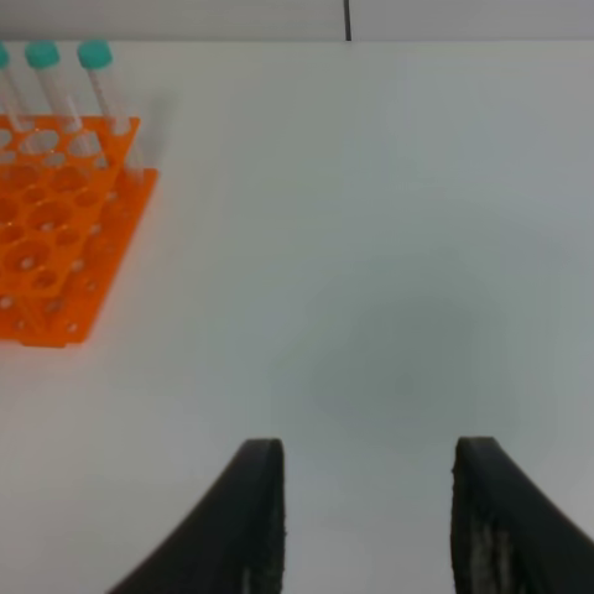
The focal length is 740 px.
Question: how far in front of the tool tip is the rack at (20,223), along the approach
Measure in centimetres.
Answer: roughly 34.1 centimetres

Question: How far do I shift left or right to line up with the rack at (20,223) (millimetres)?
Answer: 196 millimetres to the left

